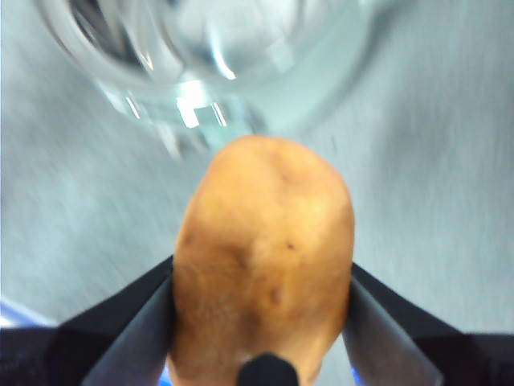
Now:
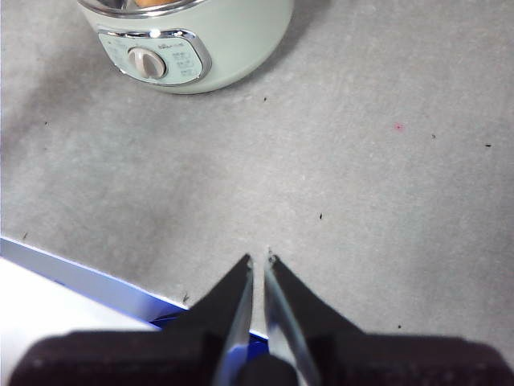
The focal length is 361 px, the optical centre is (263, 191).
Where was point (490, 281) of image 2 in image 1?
out of view
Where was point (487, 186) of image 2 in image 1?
out of view
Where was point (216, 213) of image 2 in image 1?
hidden
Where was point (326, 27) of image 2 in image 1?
[426, 31]
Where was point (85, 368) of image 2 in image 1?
on the gripper
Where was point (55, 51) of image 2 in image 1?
[53, 62]
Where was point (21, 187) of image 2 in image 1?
[49, 255]
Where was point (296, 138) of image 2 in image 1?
[384, 209]
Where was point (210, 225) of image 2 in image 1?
hidden
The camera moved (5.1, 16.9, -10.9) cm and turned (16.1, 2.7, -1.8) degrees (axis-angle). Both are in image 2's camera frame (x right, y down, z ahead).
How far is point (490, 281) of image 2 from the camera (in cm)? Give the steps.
Match in image 1: out of view, so can't triangulate
Depth ≈ 32.9 cm
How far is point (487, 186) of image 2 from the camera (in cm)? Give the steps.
Match in image 1: out of view, so can't triangulate
Depth ≈ 36.0 cm
